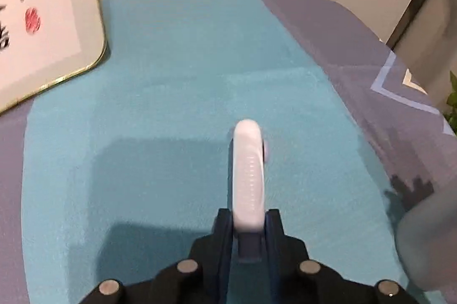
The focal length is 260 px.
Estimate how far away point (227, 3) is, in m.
0.271
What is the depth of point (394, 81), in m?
0.254
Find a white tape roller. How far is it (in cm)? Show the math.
Position in the image: (248, 173)
Opposite edges: (230, 191), (264, 190)
Apparent size = sqrt((264 - 230)^2 + (191 - 190)^2) = 34 px
True size ≈ 1.7 cm
Distance from the camera = focal length * true size / apparent size = 260 * 1.7 / 34 = 13.0 cm
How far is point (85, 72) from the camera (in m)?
0.169
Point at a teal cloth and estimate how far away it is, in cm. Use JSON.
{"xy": [175, 114], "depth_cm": 16.6}
